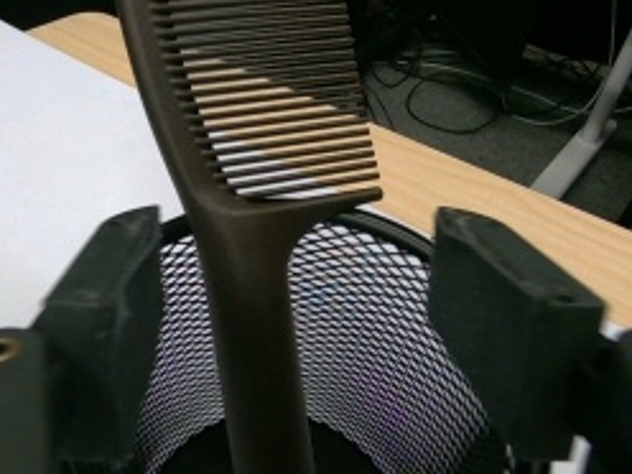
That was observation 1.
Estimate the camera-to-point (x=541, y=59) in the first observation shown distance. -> 1790 mm
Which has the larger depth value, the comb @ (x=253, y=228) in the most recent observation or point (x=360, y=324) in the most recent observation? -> point (x=360, y=324) in the most recent observation
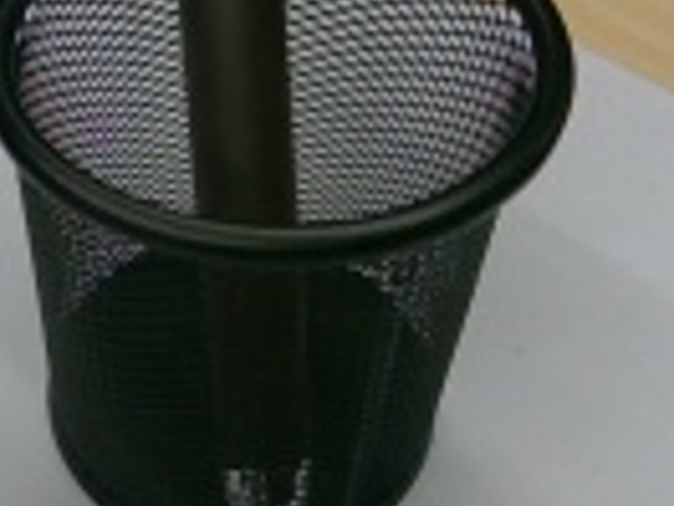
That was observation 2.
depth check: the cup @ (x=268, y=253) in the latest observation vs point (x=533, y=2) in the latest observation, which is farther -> point (x=533, y=2) in the latest observation
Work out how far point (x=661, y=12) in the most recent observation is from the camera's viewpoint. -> 381 mm
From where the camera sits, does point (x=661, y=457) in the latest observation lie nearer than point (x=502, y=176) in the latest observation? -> nope
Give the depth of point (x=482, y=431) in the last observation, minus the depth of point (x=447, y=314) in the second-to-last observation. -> 156 mm
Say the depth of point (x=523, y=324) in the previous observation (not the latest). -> 74 mm
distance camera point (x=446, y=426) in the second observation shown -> 248 mm
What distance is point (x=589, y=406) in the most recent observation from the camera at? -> 255 mm
